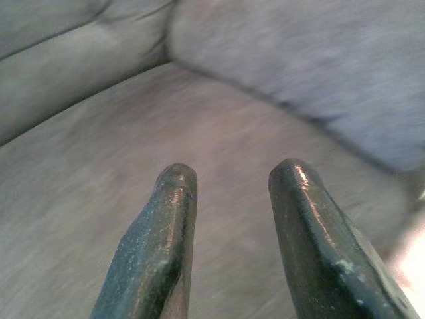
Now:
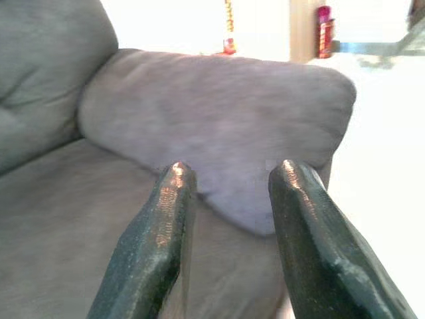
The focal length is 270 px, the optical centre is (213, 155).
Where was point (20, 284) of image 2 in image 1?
[137, 187]
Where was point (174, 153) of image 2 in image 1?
[292, 70]
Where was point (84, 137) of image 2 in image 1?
[172, 60]
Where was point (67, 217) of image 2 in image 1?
[172, 131]
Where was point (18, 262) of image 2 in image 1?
[131, 168]
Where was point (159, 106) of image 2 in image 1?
[274, 17]
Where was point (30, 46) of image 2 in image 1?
out of view
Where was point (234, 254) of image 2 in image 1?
[360, 187]
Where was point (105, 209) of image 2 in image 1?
[212, 127]
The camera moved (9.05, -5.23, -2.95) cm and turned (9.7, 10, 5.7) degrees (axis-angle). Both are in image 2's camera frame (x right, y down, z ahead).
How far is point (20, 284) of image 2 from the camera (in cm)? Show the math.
Match in image 1: (137, 187)
Lens distortion: small
Without the rotation = (137, 187) rotated by (-9.7, -10, -5.7) degrees = (85, 250)
Disparity in x = 85 − 20 = 65 px
Pixels from centre = 85 − 213 = -128 px
Depth = (focal length × move right − pixels from centre × move ahead) / disparity = (270 × 9.05 − (-128) × (-2.95)) / 65 = (2443.5 − 377.6) / 65 = 2065.9 / 65 = 31.8 cm
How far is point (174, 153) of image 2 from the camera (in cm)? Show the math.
Match in image 1: (292, 70)
Lens distortion: small
Without the rotation = (292, 70) rotated by (-9.7, -10, -5.7) degrees = (235, 115)
Disparity in x = 235 − 174 = 61 px
Pixels from centre = 235 − 213 = 22 px
Depth = (focal length × move right − pixels from centre × move ahead) / disparity = (270 × 9.05 − 22 × (-2.95)) / 61 = (2443.5 − (-64.9)) / 61 = 2508.4 / 61 = 41.1 cm
